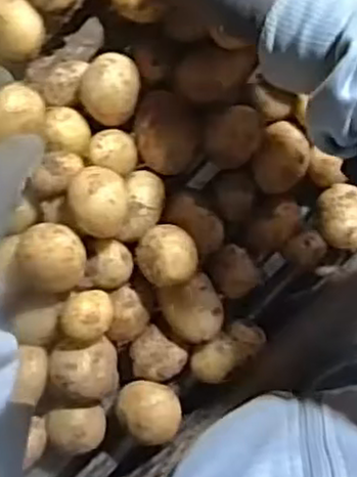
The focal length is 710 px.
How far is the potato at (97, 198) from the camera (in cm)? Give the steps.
Edges: (96, 166), (96, 238)
True size ≈ 5.1 cm
Size in pixels = 238 - 166 = 72 px
Distance = focal length · true size / size in pixels = 710 · 5.1 / 72 = 50.3 cm
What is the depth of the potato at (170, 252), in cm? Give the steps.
Edges: (168, 223), (167, 287)
True size ≈ 4.6 cm
Size in pixels = √((168 - 167)² + (287 - 223)²) = 64 px
Distance = focal length · true size / size in pixels = 710 · 4.6 / 64 = 51.0 cm
